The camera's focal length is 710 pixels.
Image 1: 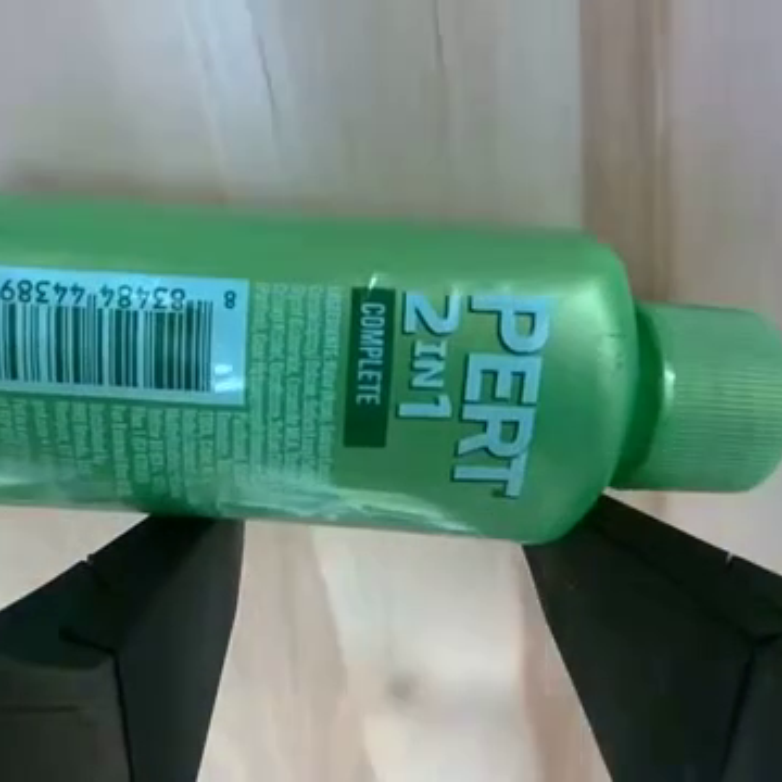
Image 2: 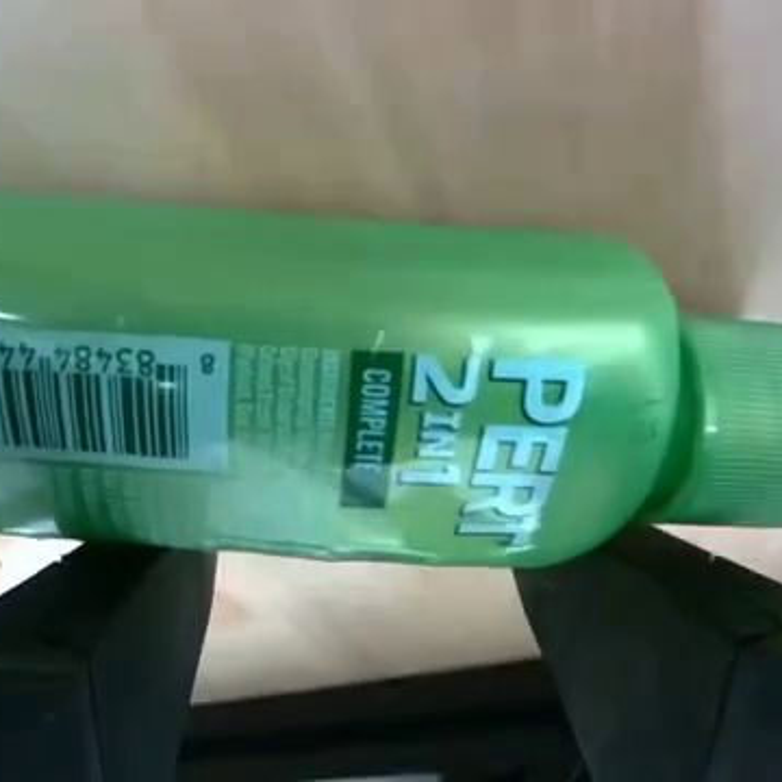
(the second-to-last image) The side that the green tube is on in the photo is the left.
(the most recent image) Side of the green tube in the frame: left.
